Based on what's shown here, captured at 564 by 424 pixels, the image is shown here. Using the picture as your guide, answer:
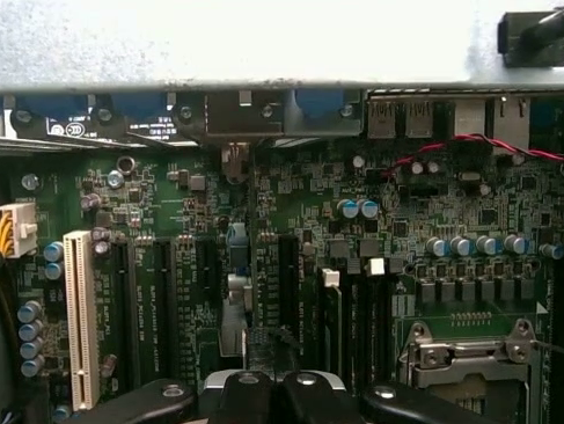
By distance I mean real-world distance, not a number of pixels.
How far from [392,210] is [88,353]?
16.5cm

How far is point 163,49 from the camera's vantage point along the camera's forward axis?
7.2 centimetres

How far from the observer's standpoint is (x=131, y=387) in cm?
22.7

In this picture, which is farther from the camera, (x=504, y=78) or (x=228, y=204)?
(x=228, y=204)

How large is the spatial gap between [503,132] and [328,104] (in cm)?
13.1

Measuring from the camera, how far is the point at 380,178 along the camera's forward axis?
0.23 m

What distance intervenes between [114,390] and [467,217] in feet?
0.66

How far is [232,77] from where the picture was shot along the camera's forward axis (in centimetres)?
7.4

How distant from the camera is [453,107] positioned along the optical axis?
20.6 centimetres

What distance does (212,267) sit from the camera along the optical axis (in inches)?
8.83

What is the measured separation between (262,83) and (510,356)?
0.23 m

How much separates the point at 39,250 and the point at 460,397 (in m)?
0.23

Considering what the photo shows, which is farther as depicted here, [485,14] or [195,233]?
[195,233]

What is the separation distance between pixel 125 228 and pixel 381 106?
0.14 meters

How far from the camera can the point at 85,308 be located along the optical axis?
0.21 meters

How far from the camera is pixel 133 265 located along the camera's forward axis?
0.22 metres

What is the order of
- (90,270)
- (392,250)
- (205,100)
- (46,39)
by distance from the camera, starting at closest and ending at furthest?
(46,39), (205,100), (90,270), (392,250)

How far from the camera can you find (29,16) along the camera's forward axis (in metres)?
0.07

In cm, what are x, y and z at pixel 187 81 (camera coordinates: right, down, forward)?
(-1.6, -2.1, 7.4)

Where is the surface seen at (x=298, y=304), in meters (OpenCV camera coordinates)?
(0.008, 0.046, 0.231)

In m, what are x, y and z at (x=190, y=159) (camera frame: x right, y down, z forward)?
(-0.045, -0.026, 0.221)

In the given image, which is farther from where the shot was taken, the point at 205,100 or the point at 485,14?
the point at 205,100

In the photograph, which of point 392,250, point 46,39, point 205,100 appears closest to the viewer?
point 46,39
